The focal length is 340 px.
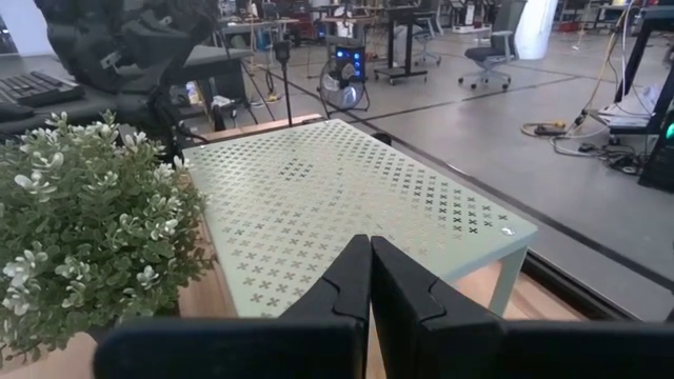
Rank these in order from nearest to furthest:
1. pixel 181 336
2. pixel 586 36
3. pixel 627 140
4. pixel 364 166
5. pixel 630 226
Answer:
pixel 181 336 < pixel 364 166 < pixel 630 226 < pixel 627 140 < pixel 586 36

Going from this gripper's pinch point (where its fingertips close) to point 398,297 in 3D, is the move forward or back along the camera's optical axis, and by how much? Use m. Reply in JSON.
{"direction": "back", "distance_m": 0.040}

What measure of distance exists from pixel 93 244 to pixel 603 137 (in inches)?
137.22

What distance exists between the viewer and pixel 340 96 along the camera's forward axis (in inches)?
146.07

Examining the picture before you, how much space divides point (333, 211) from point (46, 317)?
0.198m

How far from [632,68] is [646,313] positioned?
2.257m

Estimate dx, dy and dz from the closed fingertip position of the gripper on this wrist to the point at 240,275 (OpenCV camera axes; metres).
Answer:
(-0.073, 0.036, 0.110)

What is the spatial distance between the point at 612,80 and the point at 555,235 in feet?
9.647

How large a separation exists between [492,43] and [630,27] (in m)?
1.619

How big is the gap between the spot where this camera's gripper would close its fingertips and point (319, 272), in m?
0.118

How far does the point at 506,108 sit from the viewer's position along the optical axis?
3.531 meters

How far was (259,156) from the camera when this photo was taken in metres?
0.384

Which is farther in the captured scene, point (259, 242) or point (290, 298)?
point (259, 242)

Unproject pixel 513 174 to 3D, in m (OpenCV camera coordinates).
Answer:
(1.210, -0.118, 2.352)

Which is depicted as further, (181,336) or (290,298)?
(290,298)

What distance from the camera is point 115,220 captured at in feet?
0.763

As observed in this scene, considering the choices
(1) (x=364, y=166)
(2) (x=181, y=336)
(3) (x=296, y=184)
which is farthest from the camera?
(1) (x=364, y=166)

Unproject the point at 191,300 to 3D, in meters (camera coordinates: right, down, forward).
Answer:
(-0.167, 0.124, 0.387)

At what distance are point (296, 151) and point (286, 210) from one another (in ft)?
0.406

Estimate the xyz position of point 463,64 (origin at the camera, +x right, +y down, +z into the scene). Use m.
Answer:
(1.862, -1.877, 5.043)

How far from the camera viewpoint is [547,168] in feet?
7.825

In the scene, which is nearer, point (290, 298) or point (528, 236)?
point (290, 298)

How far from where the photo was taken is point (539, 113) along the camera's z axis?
11.006 ft

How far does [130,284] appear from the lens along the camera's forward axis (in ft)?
0.767

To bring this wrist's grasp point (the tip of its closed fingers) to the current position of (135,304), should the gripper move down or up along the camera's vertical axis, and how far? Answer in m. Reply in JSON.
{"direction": "down", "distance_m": 0.057}

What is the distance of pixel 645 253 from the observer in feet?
5.299

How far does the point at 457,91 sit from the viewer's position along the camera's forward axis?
414.0 centimetres
